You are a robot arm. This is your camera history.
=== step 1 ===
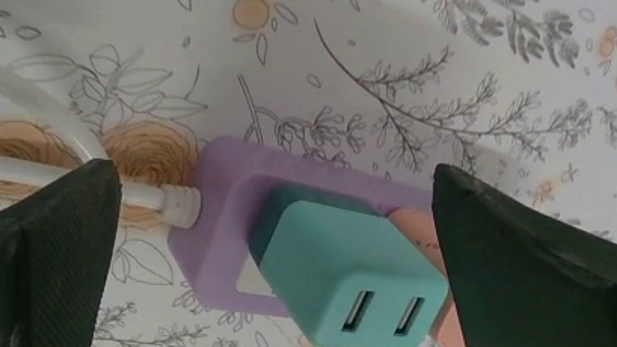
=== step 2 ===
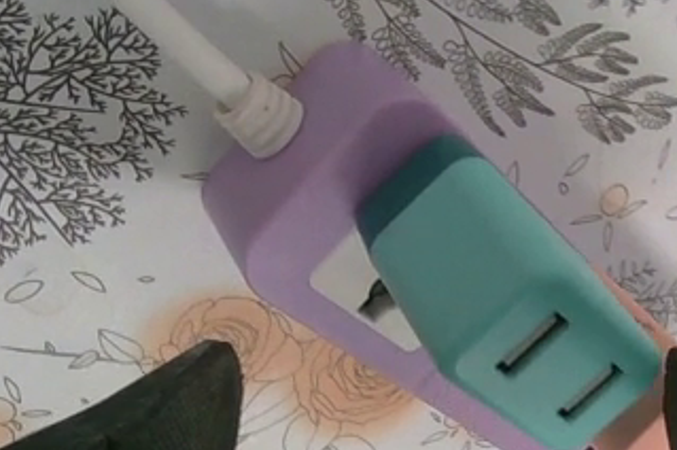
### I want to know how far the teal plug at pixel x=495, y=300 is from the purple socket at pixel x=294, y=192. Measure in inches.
1.8

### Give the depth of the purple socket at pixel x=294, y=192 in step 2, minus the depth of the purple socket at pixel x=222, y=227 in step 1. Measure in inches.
-1.3

